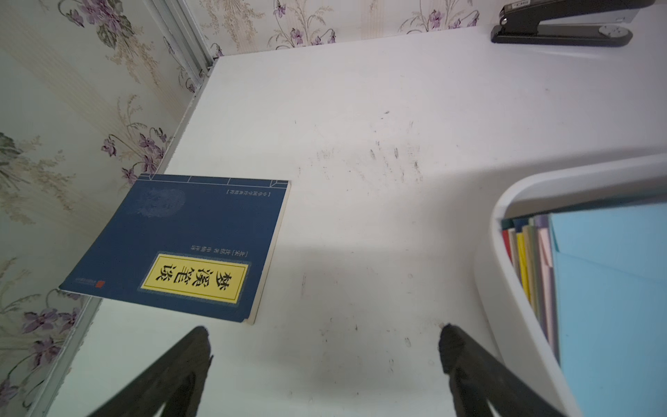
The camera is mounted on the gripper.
How big is the sideways gap from the hand to the book seen at (180, 245), and which way? Left by 5.6 inches
Looking at this photo, what's the depth of the book seen at (180, 245)? 8.7 inches
